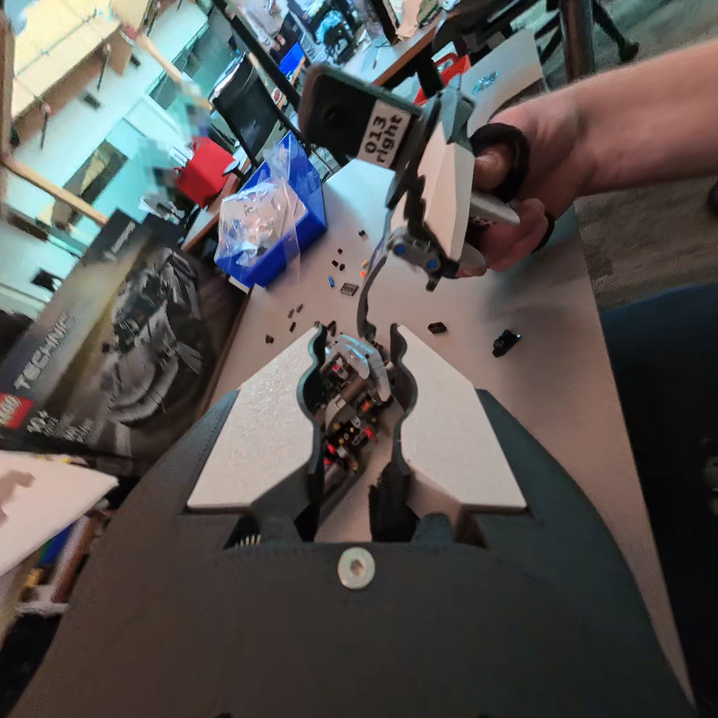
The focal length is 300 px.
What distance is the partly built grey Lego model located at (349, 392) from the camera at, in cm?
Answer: The depth is 26 cm.
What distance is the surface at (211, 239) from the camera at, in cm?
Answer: The depth is 247 cm.
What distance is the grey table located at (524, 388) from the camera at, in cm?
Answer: The depth is 22 cm.
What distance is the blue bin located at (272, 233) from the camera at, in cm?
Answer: The depth is 57 cm.
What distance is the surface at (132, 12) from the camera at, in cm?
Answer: The depth is 472 cm.
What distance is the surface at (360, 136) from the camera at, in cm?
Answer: The depth is 22 cm.
